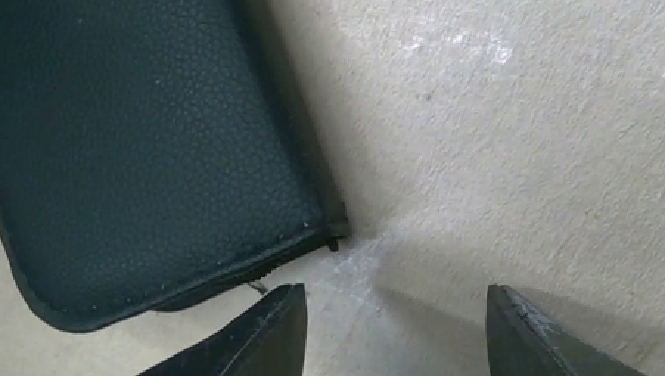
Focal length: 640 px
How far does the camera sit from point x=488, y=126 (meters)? 0.149 m
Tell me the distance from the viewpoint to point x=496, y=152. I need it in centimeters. 14.8 cm
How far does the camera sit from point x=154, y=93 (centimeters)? 16.1 cm
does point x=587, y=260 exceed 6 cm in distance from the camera yes
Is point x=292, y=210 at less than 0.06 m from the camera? no
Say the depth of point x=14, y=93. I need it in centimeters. 18.2 cm
